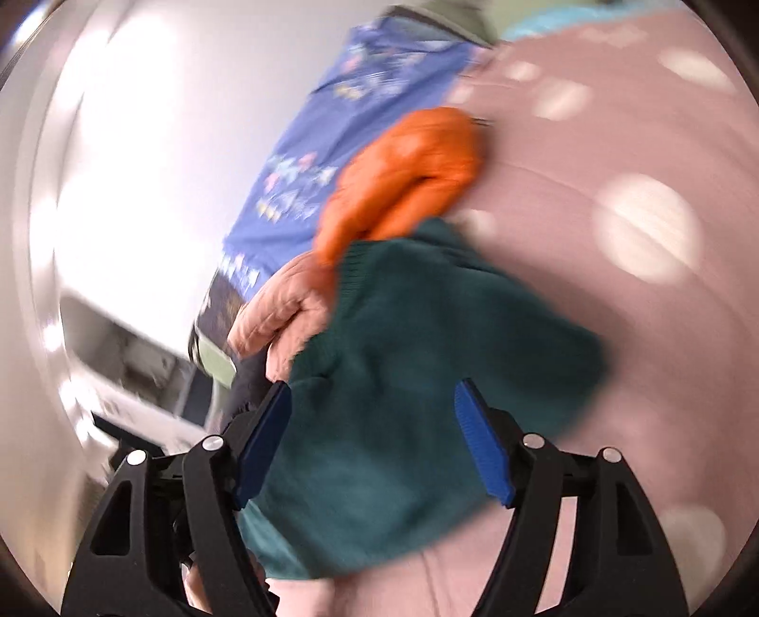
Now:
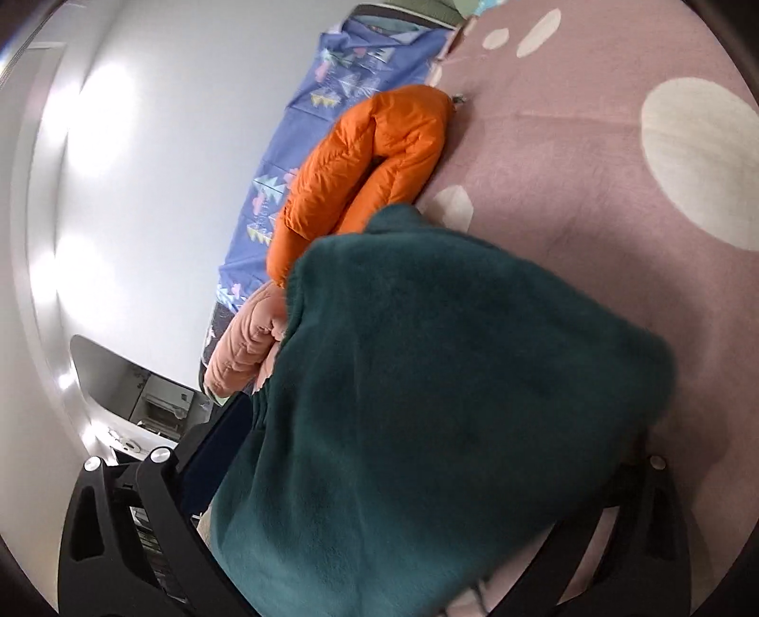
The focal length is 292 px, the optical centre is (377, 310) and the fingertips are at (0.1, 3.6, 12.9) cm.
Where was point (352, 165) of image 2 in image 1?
[403, 180]
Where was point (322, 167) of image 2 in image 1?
[379, 178]
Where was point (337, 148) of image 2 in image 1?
[395, 166]
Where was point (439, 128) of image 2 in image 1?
[476, 165]
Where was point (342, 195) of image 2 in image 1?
[386, 200]
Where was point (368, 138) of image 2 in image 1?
[422, 164]
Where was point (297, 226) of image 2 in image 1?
[348, 217]
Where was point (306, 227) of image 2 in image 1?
[355, 219]
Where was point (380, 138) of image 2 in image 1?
[431, 165]
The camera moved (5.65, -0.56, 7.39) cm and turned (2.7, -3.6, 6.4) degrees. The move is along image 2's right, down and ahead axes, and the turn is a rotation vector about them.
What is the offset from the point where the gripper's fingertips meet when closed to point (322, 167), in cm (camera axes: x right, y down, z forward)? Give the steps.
Same point in image 1: (379, 178)
Lens distortion: too large to triangulate
Depth by eye ≈ 24.0 cm
Right of the camera ≈ -5.1 cm
Down from the camera ≈ -13.0 cm
Offset = (right, down, depth) - fingertips = (-5.1, -13.0, 24.0) - (0.1, 3.6, 12.9) = (-5.2, -16.6, 11.1) cm
Between the fingers? no
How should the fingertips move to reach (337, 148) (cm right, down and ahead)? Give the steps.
Same point in image 1: (395, 166)
Lens distortion: too large to triangulate
Depth by eye ≈ 22.8 cm
Right of the camera ≈ -3.6 cm
Down from the camera ≈ -14.3 cm
Offset = (right, down, depth) - fingertips = (-3.6, -14.3, 22.8) - (0.1, 3.6, 12.9) = (-3.7, -17.9, 9.9) cm
Between the fingers? no
